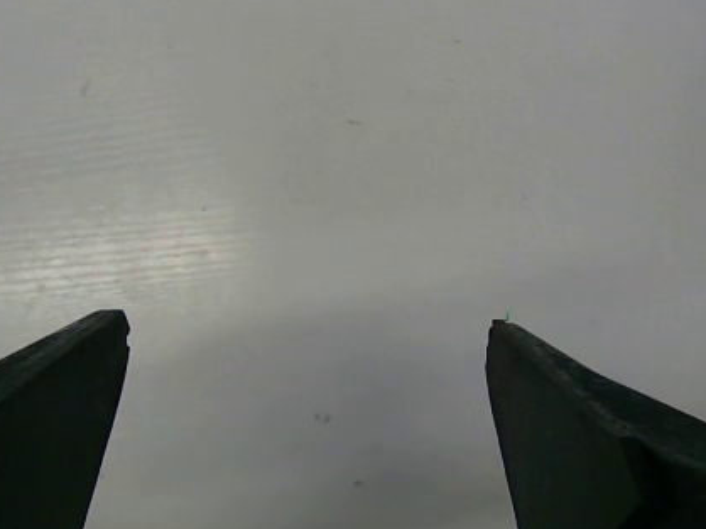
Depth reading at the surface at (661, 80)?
40.2 centimetres

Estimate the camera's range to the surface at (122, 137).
34.0 centimetres

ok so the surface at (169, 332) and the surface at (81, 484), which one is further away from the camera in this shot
The surface at (169, 332)

